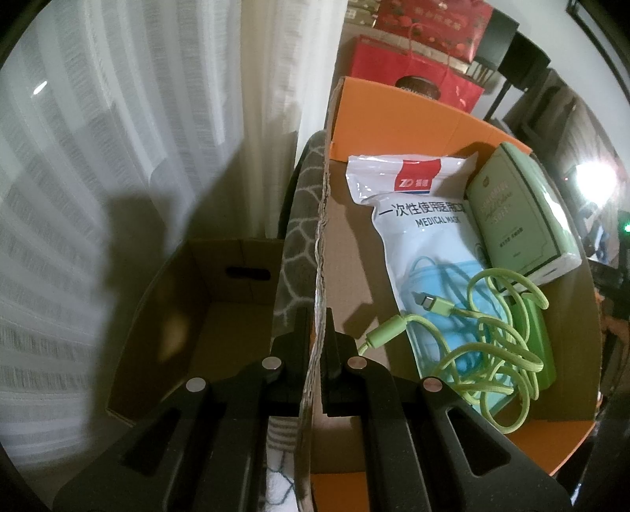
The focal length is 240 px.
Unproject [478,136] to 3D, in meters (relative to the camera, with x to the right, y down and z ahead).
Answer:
(0.178, -0.129, 0.193)

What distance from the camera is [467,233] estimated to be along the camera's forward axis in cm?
19.6

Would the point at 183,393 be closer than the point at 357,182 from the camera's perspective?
Yes

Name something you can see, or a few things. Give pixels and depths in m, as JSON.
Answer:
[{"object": "white sheer curtain", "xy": [117, 149], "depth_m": 0.166}]

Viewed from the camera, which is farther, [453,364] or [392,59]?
[392,59]

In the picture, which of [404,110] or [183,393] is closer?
[183,393]

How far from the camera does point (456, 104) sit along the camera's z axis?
0.43 meters

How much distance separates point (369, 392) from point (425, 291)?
118 mm

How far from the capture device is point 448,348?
143 millimetres

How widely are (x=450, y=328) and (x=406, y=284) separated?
0.159 feet

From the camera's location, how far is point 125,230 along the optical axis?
8.36 inches

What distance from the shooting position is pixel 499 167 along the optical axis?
169 mm

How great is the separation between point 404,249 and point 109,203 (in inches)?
11.04

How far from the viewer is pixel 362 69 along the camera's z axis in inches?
16.35

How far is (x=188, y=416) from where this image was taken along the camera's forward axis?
0.187ft

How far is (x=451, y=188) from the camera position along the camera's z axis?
0.22 m

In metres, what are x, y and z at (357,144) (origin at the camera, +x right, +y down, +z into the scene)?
(0.045, -0.111, 0.221)

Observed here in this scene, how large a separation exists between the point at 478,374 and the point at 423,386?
0.390ft
